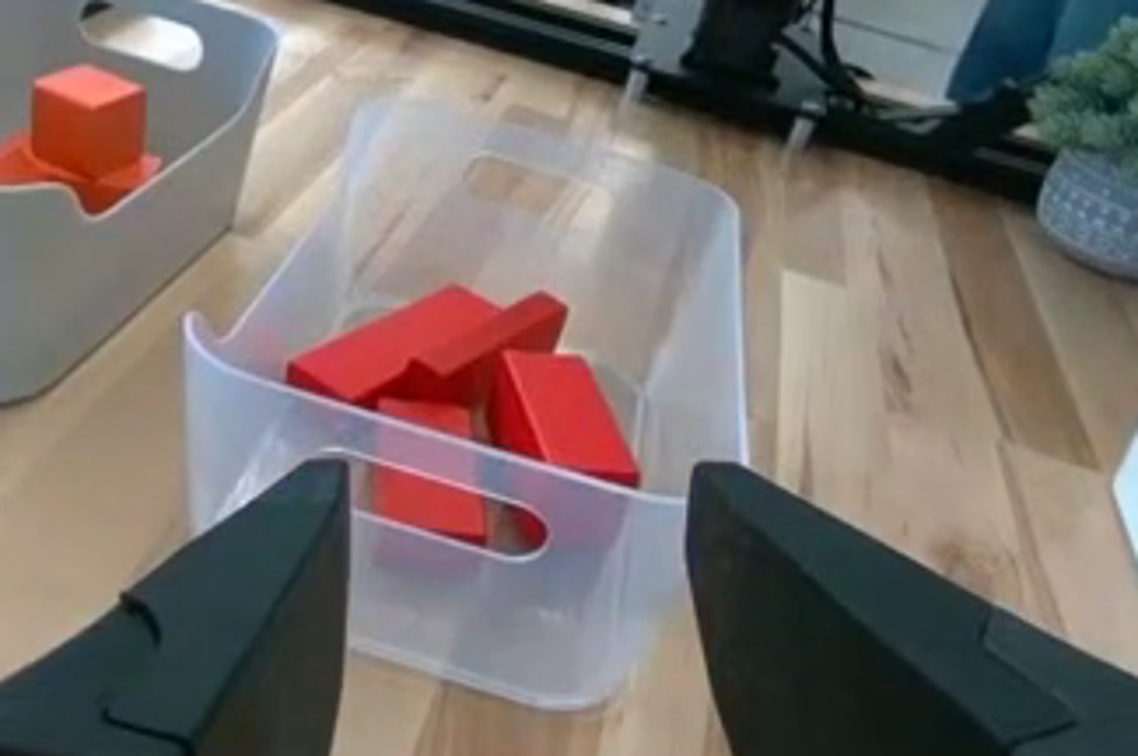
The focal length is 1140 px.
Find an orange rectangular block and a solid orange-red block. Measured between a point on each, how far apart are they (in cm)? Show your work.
Orange rectangular block: at (446, 516), depth ≈ 29.9 cm
Solid orange-red block: at (89, 103), depth ≈ 41.1 cm
Offset in the image plane ≈ 18.3 cm
Depth offset = 41.1 − 29.9 = 11.2 cm
Distance = √(offset in the image plane² + depth offset²) = √(18.3² + 11.2²) = 21.5 cm
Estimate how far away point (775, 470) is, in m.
0.411
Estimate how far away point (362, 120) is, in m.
0.418
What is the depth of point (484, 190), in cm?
45.1
